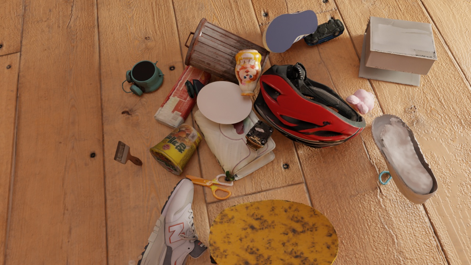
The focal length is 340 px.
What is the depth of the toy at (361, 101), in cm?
87.5
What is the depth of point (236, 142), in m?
0.802
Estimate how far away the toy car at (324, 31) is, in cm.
99.2
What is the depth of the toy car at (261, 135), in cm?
76.7
